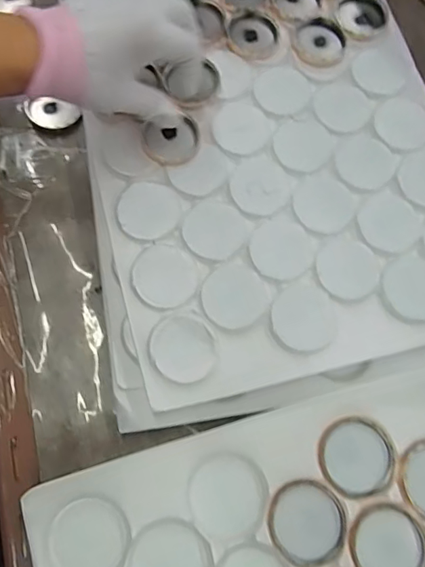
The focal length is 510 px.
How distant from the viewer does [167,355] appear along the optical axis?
37.8 cm

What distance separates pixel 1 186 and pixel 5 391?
172 mm

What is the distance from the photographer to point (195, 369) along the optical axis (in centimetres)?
37.8

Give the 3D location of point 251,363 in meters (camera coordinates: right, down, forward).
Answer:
(0.028, 0.059, 0.385)

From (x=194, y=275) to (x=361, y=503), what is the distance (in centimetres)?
19.3

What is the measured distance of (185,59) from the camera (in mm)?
350

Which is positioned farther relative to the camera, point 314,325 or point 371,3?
point 371,3

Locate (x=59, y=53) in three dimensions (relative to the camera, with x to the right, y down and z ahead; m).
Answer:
(-0.095, -0.144, 0.304)

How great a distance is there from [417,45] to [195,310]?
14.13 inches

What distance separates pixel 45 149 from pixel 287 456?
0.320 meters

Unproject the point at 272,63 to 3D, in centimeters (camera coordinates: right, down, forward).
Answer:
(5.4, -20.0, 45.5)

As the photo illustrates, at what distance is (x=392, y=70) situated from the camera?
46.0cm

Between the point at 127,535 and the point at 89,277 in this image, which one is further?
the point at 89,277

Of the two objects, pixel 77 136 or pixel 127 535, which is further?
pixel 77 136

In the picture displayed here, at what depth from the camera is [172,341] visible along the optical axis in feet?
1.248

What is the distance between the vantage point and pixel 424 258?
0.421 meters

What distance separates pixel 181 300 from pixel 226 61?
223 millimetres

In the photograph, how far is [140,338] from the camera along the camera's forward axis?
0.380m

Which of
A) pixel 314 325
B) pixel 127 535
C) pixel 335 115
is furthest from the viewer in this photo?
pixel 335 115

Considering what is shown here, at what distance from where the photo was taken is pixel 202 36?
1.472ft

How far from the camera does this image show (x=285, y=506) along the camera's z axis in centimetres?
35.4

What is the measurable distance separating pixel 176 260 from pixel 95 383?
4.50 inches

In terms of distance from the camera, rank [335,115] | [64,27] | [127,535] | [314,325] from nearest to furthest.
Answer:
[64,27] < [127,535] < [314,325] < [335,115]
